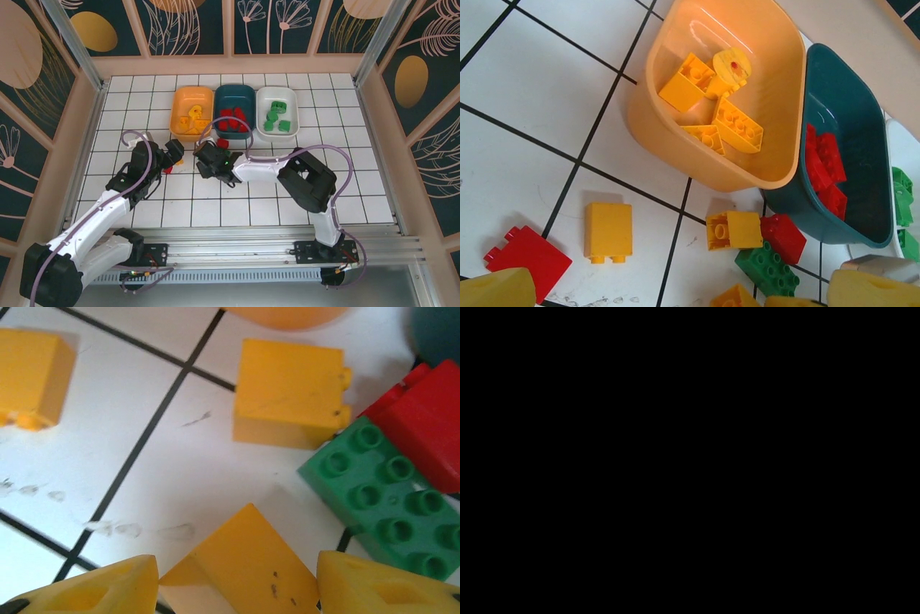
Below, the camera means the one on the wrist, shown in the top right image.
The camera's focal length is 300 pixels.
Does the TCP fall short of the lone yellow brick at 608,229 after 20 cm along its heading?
No
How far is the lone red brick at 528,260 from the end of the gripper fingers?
Something like 0.129 m.
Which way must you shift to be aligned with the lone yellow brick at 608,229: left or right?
Confirmed: left.
